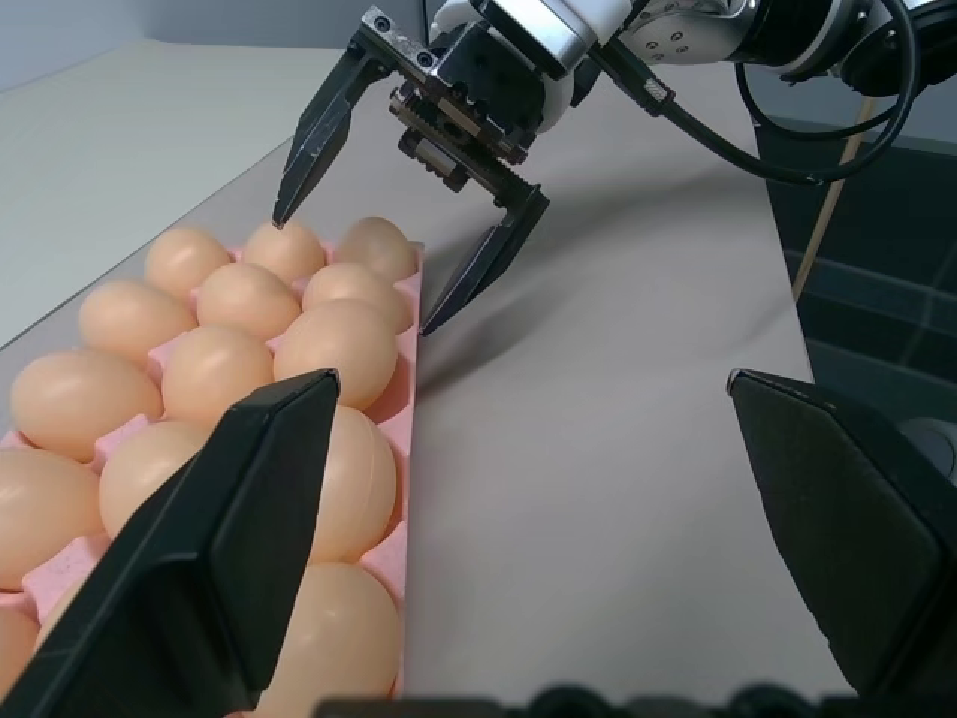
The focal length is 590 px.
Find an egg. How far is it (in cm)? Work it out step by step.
Position in the image: (75, 395)
Edges: (52, 353), (103, 434)
Size in the image = sqrt((103 - 52)^2 + (434 - 353)^2) = 96 px
True size: about 3.2 cm
Depth = focal length * true size / size in the image = 590 * 3.2 / 96 = 19.7 cm
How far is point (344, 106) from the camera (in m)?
0.217
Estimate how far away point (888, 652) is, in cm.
6.4
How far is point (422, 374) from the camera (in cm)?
26.9
